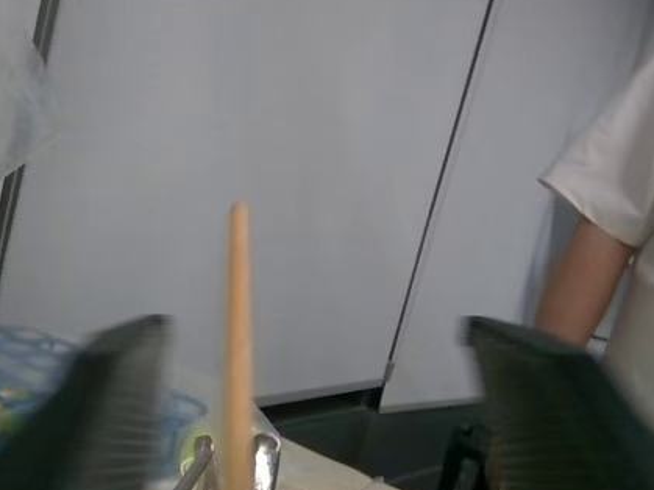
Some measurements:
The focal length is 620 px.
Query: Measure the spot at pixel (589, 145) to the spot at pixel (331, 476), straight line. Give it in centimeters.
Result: about 51 centimeters
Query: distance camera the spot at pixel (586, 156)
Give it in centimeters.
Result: about 80 centimeters
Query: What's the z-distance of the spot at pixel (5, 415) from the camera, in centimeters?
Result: about 39 centimeters
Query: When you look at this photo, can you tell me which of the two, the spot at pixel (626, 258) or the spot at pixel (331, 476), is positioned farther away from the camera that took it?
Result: the spot at pixel (626, 258)
